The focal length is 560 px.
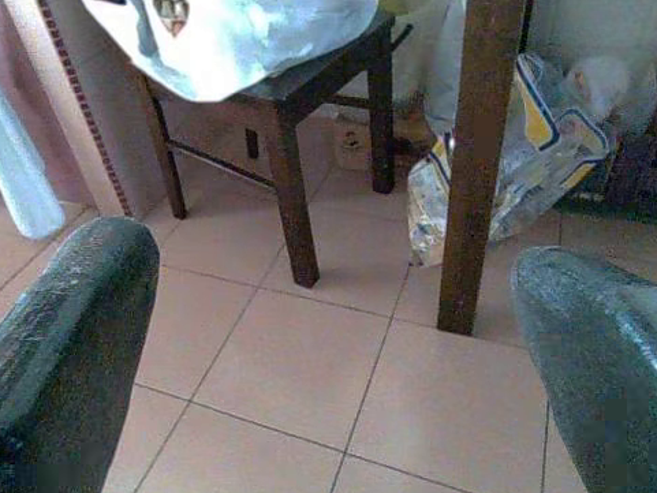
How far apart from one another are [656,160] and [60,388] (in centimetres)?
121.3

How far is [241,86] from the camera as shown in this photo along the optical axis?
824 mm

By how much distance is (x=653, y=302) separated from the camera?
74mm

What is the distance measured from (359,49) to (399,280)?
427 mm

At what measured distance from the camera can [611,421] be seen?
0.076m

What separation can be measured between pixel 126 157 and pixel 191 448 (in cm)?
61.8

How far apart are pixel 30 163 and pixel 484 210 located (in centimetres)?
92.3

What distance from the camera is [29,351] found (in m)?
0.062

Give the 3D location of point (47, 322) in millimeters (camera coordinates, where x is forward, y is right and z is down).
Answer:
(65, -34, 9)

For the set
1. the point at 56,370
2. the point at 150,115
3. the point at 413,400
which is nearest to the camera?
the point at 56,370

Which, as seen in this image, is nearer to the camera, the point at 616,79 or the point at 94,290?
the point at 94,290

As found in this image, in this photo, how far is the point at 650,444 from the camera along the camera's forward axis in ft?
0.221

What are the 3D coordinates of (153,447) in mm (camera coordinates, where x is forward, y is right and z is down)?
(863, -272, 312)

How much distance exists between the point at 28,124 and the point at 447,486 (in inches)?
41.54

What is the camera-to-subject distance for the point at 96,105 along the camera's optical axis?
3.442ft

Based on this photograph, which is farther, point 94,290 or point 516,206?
point 516,206

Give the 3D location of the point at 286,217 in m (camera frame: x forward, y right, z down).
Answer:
(0.963, -0.074, -0.050)

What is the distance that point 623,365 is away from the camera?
7.2 centimetres

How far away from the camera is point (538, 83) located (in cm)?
95.3

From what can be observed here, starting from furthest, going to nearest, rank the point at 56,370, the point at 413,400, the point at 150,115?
the point at 150,115
the point at 413,400
the point at 56,370

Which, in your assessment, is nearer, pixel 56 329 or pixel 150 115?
pixel 56 329

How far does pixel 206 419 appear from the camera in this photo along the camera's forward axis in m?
0.890
